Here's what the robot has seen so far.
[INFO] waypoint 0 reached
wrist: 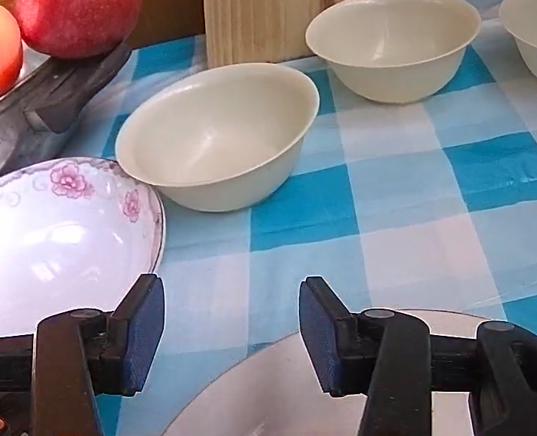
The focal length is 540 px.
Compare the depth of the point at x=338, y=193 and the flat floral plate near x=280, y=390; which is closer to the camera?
The flat floral plate near x=280, y=390

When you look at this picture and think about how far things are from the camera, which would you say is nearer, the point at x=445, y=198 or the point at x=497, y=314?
The point at x=497, y=314

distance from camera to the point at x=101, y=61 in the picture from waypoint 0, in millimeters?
Roughly 337 mm

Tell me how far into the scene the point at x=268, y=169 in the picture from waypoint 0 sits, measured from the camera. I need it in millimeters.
Roughly 270 mm

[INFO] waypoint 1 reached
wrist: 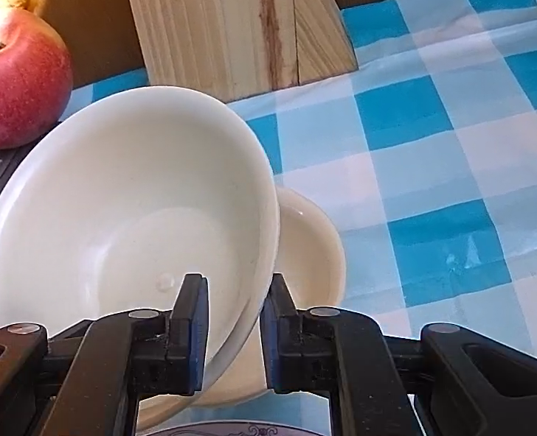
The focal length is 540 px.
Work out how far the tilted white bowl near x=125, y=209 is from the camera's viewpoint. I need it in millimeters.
Roughly 184 mm

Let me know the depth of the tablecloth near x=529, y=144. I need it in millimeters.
Roughly 303 mm

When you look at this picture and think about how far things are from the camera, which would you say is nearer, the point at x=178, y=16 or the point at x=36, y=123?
The point at x=36, y=123

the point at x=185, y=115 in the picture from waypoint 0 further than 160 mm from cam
Yes

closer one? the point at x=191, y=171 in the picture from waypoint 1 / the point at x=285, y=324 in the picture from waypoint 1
The point at x=285, y=324 in the picture from waypoint 1

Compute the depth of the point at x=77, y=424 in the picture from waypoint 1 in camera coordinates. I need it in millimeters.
Roughly 63 mm

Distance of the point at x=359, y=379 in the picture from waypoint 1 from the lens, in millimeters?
Roughly 78 mm

